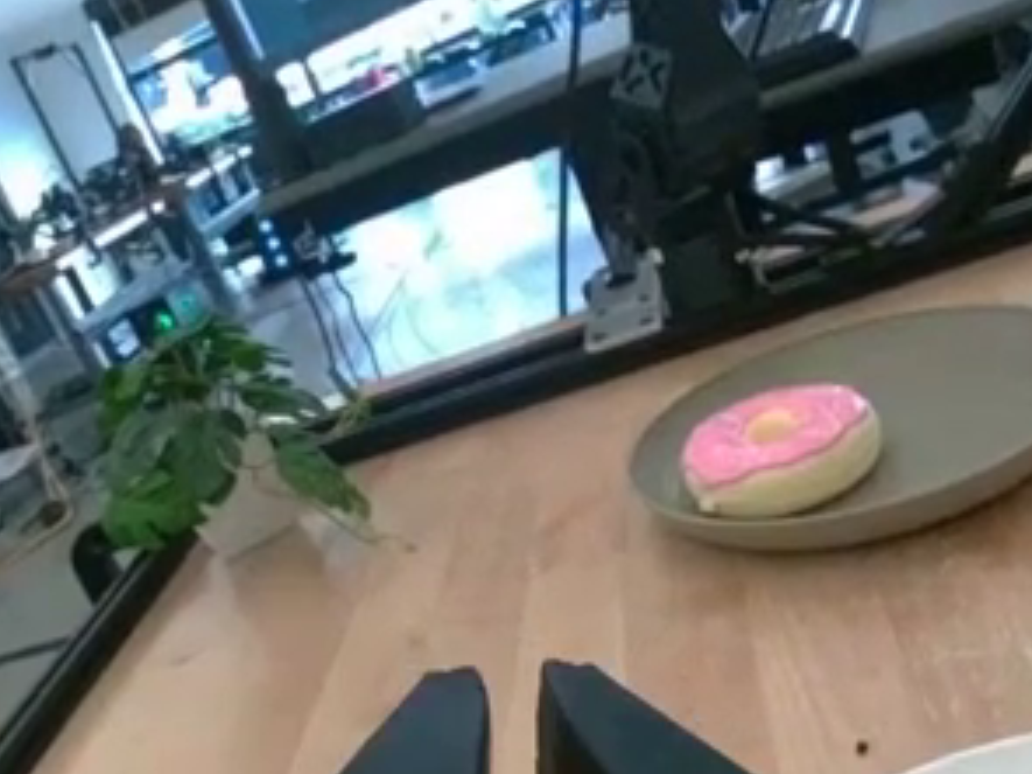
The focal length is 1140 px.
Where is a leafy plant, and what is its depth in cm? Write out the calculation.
Position in the image: (201, 394)
Endpoints: (110, 439), (351, 421)
Size in the image = √((351 − 110)² + (439 − 421)²) = 242 px
Actual size ≈ 15.4 cm
Depth = focal length × actual size / size in the image = 1140 × 15.4 / 242 = 72.5 cm
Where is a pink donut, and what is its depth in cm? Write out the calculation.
Position in the image: (778, 453)
Endpoints: (688, 477), (876, 423)
Size in the image = √((876 − 688)² + (477 − 423)²) = 196 px
Actual size ≈ 7.7 cm
Depth = focal length × actual size / size in the image = 1140 × 7.7 / 196 = 44.8 cm
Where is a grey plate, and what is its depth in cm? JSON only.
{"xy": [981, 379], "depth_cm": 49.3}
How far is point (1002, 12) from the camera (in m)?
0.868
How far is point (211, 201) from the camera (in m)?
4.348
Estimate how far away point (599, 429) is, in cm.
64.5
